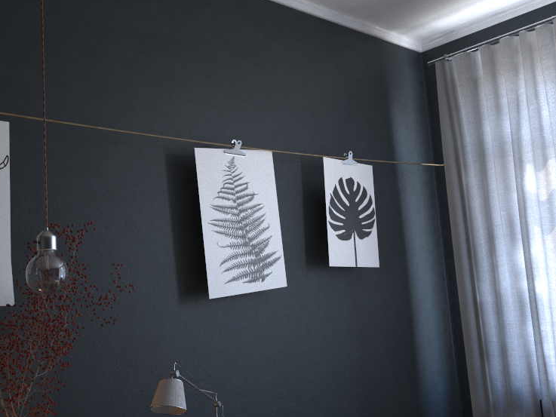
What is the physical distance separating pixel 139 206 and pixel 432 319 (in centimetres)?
212

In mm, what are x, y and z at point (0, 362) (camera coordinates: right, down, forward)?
(-826, 458, 1995)

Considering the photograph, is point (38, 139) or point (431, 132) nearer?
point (38, 139)

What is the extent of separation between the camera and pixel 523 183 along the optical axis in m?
3.75

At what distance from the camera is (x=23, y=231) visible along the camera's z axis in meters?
2.44

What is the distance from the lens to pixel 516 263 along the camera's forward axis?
12.3 ft

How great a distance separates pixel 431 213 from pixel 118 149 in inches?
88.4

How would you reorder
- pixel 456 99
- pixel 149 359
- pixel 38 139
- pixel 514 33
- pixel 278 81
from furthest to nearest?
pixel 456 99, pixel 514 33, pixel 278 81, pixel 149 359, pixel 38 139

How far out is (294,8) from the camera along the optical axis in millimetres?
3654

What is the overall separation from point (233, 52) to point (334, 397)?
71.2 inches

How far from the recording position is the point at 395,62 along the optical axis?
13.9 ft

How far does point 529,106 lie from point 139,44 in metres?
2.16

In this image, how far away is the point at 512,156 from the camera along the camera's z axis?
3.82 meters

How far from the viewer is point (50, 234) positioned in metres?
1.82

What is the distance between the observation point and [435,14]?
4.00 meters

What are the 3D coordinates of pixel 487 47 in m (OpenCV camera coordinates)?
(1.23, -0.95, 3.91)

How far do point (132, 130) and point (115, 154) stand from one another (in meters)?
0.14

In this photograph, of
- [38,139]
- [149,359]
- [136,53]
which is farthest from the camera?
[136,53]

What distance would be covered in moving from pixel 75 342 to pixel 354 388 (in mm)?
1606

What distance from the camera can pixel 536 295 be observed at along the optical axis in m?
3.67

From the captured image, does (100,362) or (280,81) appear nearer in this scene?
(100,362)

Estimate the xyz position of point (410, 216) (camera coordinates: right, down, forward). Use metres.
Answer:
(0.81, 0.05, 4.10)

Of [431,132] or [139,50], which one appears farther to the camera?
[431,132]
